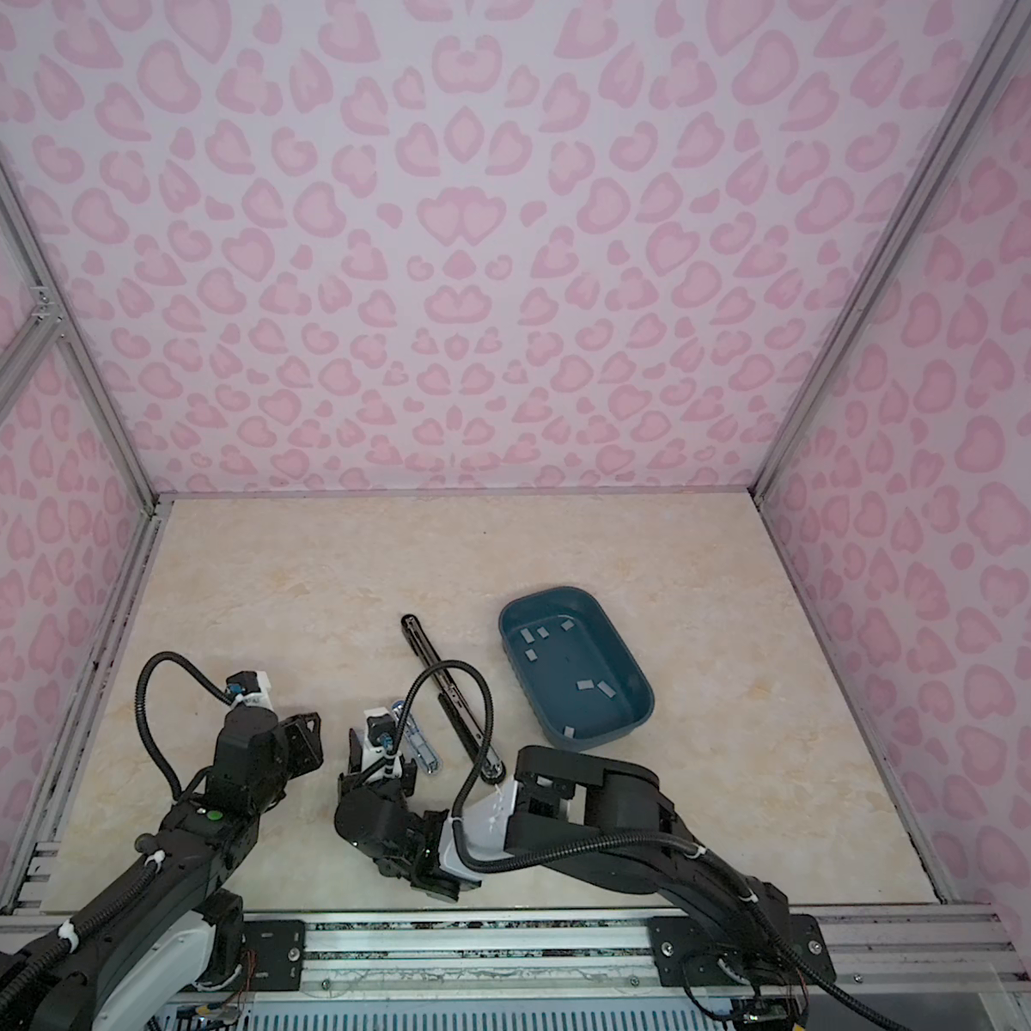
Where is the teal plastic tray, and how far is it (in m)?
(560, 629), 1.031 m
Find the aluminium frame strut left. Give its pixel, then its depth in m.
(36, 324), 0.911 m
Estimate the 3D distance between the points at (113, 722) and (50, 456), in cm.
41.4
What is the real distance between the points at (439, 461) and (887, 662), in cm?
78.4
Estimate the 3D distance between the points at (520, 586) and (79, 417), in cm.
78.3
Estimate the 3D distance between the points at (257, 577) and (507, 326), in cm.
59.0
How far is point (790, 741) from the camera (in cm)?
91.7
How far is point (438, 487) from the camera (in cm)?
126.0
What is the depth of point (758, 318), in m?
0.99
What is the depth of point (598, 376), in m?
1.08
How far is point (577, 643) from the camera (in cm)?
102.2
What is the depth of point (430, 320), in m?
1.00
